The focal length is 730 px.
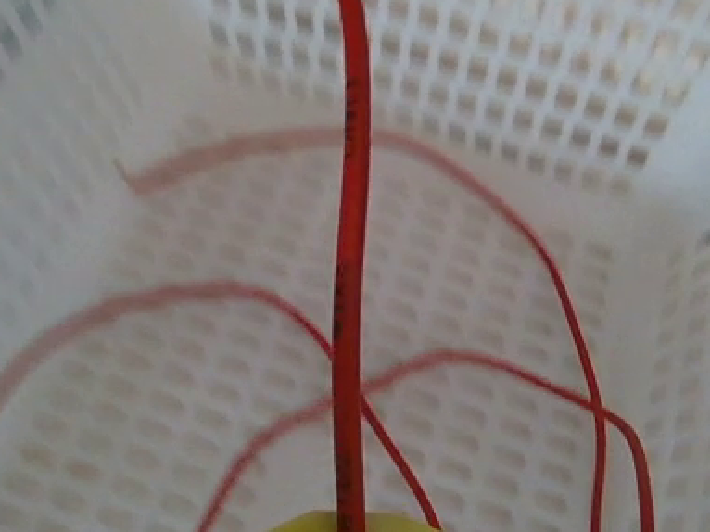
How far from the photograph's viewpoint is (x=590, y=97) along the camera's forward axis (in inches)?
9.66

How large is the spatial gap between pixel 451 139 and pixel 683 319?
0.103 m

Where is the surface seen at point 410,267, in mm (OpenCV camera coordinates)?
(20, 1, 259)

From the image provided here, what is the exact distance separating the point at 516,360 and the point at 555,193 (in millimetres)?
66

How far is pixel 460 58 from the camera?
25.0cm

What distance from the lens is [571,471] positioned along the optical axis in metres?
0.232

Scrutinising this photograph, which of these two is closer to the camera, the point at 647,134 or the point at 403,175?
the point at 647,134

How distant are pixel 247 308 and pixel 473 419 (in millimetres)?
84

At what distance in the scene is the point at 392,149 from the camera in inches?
10.98

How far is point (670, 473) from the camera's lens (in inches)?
8.28

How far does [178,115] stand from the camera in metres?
0.276

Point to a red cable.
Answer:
[343,208]

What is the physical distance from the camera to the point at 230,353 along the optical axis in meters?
0.242

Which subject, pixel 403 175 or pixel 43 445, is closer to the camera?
pixel 43 445

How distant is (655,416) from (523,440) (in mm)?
41

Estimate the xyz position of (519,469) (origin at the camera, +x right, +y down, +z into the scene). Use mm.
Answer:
(53, 65, 231)

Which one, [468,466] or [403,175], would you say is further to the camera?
[403,175]

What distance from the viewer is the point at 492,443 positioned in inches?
9.21
